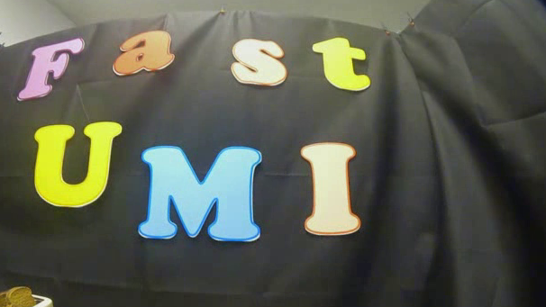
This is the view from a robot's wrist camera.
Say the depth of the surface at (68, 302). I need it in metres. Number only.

0.612

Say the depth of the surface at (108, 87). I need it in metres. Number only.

0.882

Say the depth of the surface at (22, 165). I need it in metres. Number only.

0.725

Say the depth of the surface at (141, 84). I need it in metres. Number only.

0.902

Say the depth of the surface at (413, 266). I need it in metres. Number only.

0.723

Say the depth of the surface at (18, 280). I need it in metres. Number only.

0.584

